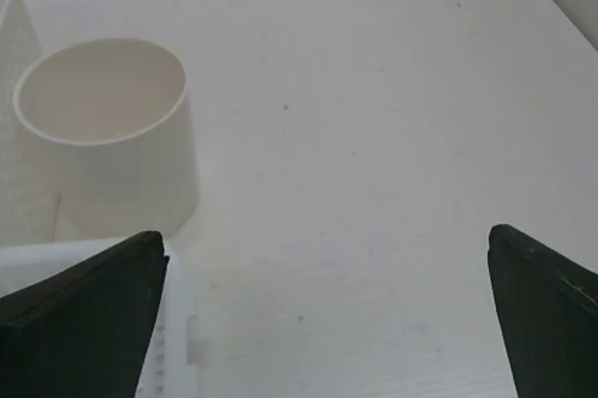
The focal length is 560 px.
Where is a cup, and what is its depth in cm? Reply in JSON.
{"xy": [102, 106], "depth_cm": 29.3}
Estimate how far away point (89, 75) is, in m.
0.282
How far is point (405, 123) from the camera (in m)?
0.378
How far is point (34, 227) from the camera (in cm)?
26.5
